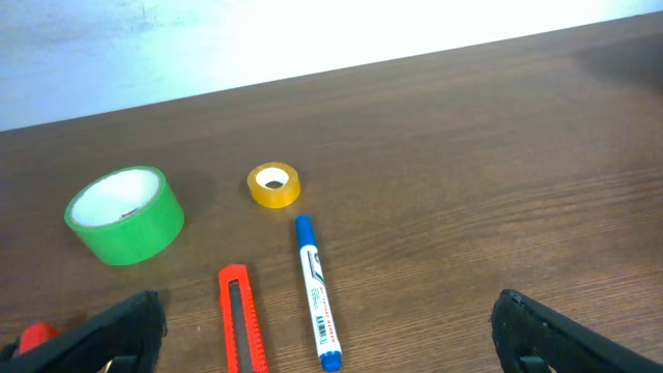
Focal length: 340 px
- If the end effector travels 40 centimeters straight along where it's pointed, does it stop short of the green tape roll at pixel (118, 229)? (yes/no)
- No
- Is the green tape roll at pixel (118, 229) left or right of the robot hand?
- Left, that's it.
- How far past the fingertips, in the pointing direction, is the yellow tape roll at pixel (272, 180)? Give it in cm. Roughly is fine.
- Still 27 centimeters.
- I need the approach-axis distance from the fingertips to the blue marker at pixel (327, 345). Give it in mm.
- Roughly 80 millimeters.
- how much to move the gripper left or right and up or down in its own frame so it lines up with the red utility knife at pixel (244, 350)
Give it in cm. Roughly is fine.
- You'd move 6 centimeters to the left and 13 centimeters down.
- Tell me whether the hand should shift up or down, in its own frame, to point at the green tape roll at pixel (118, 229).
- For pointing at the green tape roll at pixel (118, 229), the required vertical shift in the gripper's own frame is down.
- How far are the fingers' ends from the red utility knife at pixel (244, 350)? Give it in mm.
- About 170 millimeters.
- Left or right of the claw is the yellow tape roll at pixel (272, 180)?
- I'm going with left.
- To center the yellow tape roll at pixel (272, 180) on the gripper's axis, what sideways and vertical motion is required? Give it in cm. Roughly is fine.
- To line the gripper up with the yellow tape roll at pixel (272, 180) in its own frame, it should move 7 centimeters to the left and 8 centimeters down.
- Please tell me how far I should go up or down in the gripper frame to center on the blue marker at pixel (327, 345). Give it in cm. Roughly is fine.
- The gripper's vertical error to the blue marker at pixel (327, 345), expressed in its own frame, is 12 centimeters down.
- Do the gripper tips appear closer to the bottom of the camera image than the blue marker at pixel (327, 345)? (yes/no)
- No.
